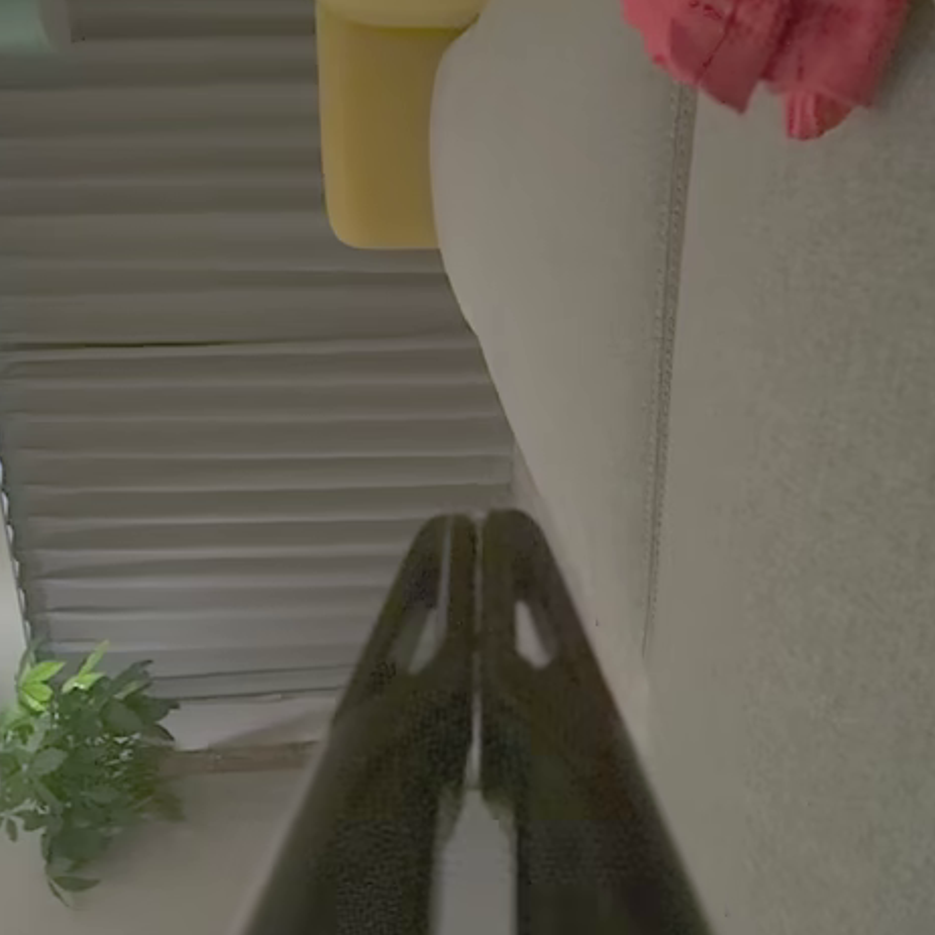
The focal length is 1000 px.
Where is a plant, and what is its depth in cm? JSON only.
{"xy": [75, 740], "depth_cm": 342.2}
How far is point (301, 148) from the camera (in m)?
3.572
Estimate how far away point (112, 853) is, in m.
3.455
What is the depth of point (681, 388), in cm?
39.0
